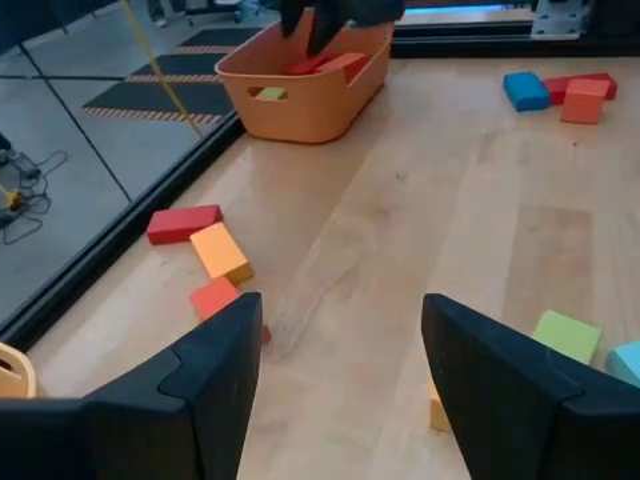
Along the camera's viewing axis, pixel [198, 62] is 126.3 inches out.
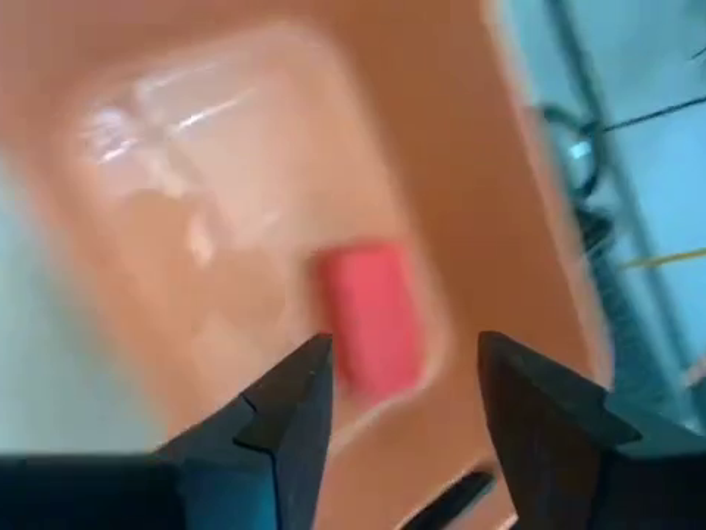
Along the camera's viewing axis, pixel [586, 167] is 10.3 inches out.
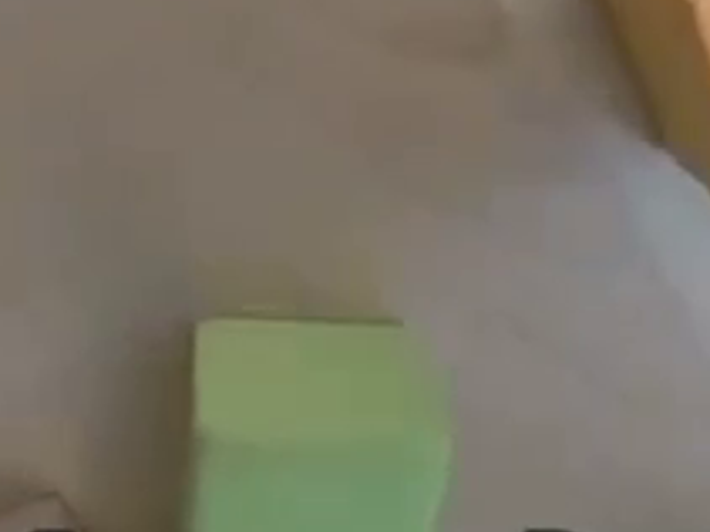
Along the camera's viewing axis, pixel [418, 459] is 5.0 inches out.
